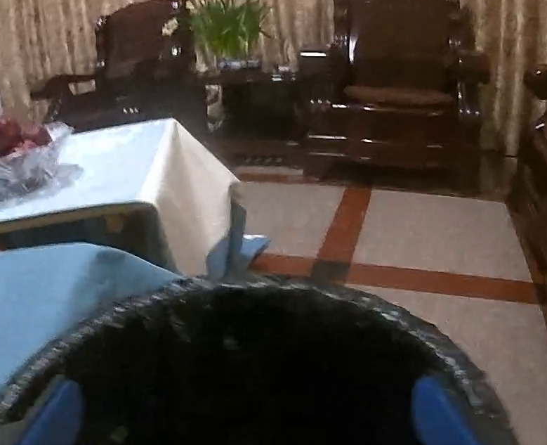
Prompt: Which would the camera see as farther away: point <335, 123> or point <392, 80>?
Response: point <392, 80>

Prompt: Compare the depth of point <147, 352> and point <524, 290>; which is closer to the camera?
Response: point <147, 352>

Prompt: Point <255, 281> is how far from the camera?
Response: ~0.36 m

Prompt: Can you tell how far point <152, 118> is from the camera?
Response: ~2.25 m

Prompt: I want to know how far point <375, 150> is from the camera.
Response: ~1.86 m

